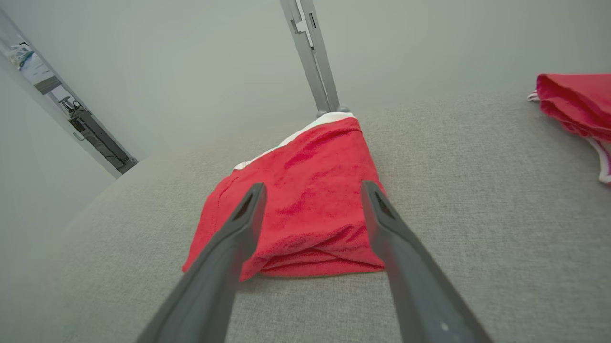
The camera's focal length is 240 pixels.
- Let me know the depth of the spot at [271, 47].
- 68 cm
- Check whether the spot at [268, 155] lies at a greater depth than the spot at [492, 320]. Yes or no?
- Yes
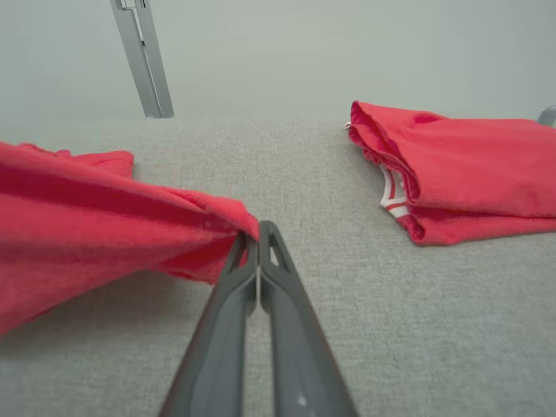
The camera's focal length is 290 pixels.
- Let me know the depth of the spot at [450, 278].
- 19 cm
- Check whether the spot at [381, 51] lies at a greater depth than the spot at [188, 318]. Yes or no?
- Yes
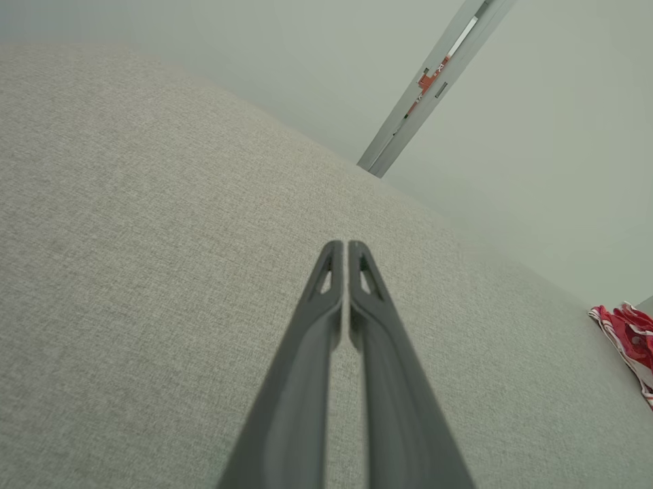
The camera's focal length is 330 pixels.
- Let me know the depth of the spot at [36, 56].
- 31 cm
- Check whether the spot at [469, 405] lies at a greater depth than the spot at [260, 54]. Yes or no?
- No
